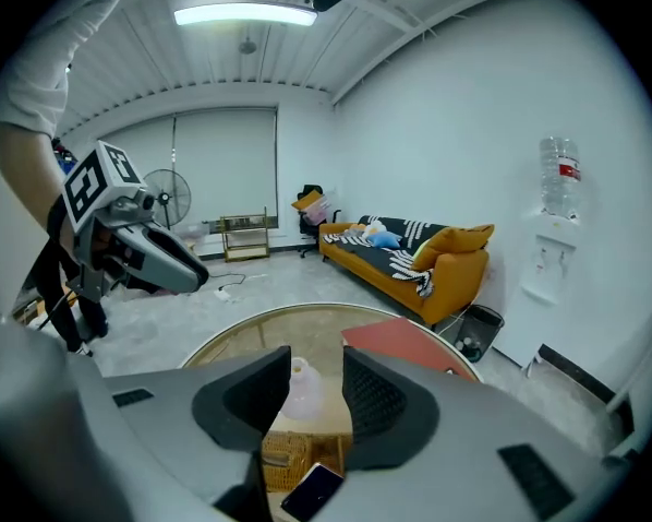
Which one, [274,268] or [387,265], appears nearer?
[387,265]

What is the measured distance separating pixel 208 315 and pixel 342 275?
4.494 ft

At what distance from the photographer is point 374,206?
2.070 meters

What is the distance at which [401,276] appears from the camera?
3.184 ft

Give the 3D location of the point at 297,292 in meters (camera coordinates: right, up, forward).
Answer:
(-0.267, -0.289, 1.493)

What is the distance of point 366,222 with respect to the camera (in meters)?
2.143

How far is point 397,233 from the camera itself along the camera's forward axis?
1692mm

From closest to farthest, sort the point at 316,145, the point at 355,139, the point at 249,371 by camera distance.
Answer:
the point at 249,371, the point at 355,139, the point at 316,145

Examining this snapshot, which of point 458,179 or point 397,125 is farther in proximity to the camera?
point 397,125

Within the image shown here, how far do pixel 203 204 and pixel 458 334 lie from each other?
11.090ft

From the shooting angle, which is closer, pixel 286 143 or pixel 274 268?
pixel 274 268

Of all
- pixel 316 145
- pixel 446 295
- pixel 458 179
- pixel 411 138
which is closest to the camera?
pixel 446 295

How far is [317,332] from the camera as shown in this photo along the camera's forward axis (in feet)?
1.361

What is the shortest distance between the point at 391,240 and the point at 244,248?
6.710ft

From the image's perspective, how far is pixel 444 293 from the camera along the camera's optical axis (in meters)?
0.763

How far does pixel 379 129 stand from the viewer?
171.4 cm

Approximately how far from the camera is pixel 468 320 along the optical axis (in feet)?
2.507

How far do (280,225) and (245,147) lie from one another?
145.0 cm

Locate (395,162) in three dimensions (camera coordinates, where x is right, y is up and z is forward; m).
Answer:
(0.794, 1.121, 1.647)

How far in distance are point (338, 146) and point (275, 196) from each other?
4.617ft

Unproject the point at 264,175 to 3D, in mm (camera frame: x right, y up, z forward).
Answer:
(-1021, 1440, 2473)

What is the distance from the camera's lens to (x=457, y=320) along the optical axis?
3.013 ft

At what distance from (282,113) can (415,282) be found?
3.138 meters
